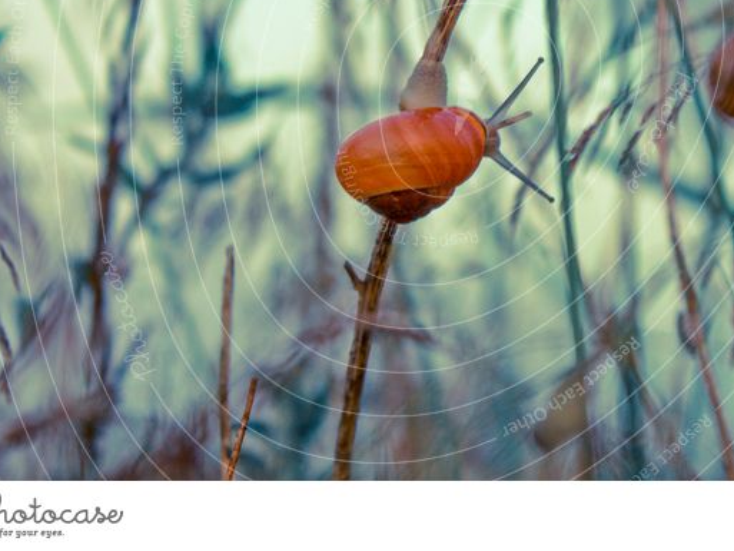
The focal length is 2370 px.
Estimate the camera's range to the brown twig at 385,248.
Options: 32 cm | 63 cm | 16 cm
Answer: 32 cm
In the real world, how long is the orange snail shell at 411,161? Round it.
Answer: 2 cm
